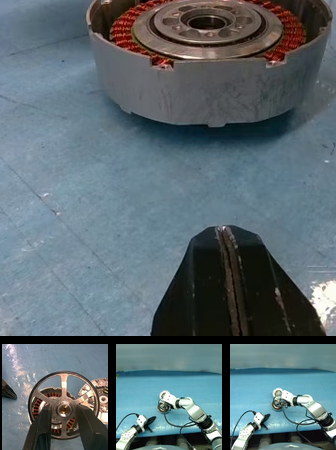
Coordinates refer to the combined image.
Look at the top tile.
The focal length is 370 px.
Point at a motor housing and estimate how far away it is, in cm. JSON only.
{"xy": [208, 50], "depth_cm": 13.5}
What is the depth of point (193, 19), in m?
0.154
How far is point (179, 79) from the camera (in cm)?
12.0
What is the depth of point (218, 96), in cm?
12.5
